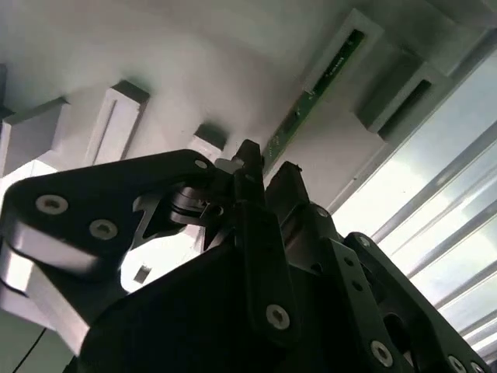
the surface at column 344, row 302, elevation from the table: 10 cm
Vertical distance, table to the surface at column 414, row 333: 10 cm
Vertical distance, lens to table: 16 cm
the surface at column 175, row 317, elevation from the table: 12 cm
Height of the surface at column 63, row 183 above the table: 9 cm
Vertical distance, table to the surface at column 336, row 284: 10 cm
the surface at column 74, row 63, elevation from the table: 0 cm
